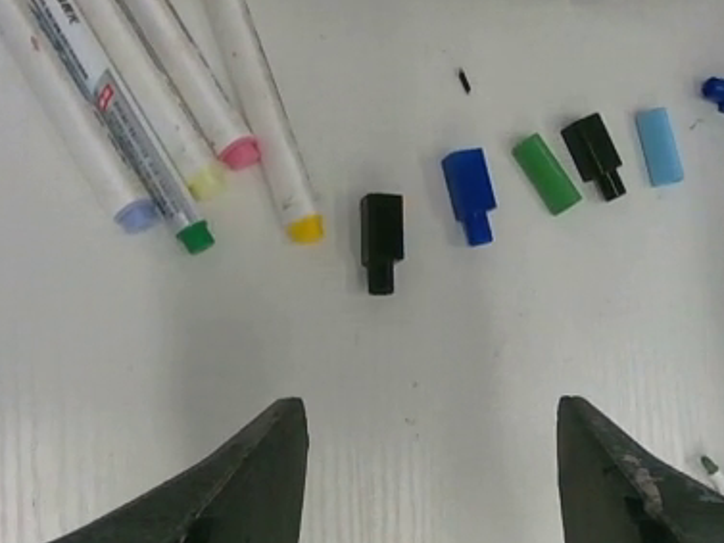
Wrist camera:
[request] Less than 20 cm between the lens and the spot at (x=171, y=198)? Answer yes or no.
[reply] No
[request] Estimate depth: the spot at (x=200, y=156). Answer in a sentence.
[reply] It's 24.0 cm away.
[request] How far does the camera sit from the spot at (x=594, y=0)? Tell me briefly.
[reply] Estimated at 30.3 cm.
